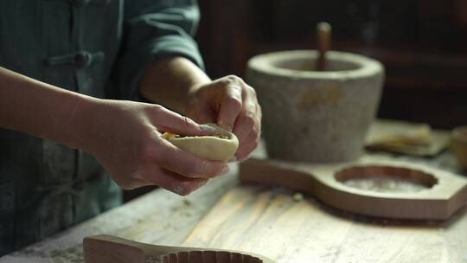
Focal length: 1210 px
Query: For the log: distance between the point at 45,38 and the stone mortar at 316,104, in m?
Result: 0.443 m
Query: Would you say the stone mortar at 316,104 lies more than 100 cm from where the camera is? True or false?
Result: True
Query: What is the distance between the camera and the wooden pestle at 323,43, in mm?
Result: 1910 mm
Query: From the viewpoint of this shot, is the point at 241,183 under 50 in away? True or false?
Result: False
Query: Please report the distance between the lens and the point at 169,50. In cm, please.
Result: 172.7 cm
